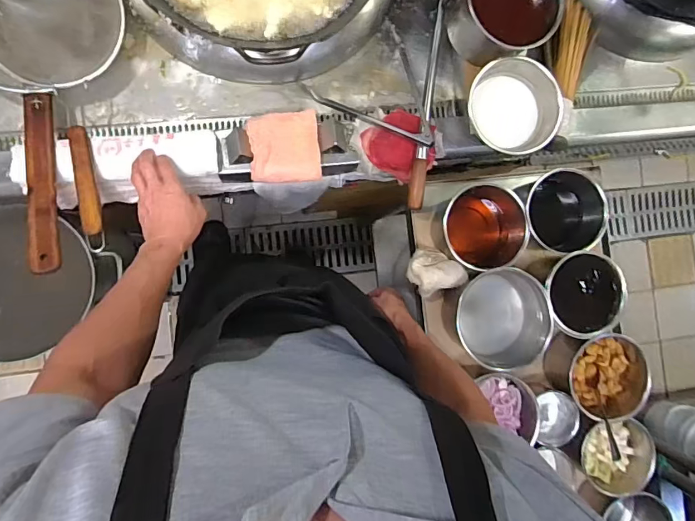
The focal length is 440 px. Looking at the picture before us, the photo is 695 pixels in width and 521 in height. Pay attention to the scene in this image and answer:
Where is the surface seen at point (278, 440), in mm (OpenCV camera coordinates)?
(-44, 113, 290)

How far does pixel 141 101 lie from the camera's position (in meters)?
0.814

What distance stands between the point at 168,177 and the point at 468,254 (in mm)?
540

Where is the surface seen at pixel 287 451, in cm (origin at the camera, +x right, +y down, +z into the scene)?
(-3.7, 11.6, 28.2)

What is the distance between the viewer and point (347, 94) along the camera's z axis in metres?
0.847

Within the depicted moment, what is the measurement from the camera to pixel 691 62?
92.4 centimetres

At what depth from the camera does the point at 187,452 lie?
270 millimetres

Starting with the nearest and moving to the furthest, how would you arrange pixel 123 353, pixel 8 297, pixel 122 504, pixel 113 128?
pixel 122 504, pixel 123 353, pixel 113 128, pixel 8 297

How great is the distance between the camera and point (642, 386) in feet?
2.700

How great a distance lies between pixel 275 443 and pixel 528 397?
62.7 centimetres

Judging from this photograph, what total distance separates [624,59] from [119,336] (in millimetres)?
1103

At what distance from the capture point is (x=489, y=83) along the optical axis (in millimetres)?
822

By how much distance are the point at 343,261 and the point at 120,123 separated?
0.904 meters

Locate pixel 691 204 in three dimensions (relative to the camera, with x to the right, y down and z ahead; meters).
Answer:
(1.350, -0.225, 1.729)

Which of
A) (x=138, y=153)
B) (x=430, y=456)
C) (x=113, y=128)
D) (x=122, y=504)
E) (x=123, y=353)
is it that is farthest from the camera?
(x=113, y=128)

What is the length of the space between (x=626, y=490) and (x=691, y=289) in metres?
1.212

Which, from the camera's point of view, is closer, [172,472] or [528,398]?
[172,472]

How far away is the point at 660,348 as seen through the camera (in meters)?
1.685

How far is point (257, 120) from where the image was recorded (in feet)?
2.493

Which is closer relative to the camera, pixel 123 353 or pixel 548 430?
pixel 123 353

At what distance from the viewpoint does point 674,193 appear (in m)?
1.713

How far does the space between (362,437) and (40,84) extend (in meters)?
0.801

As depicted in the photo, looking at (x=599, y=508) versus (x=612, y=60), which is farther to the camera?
(x=612, y=60)
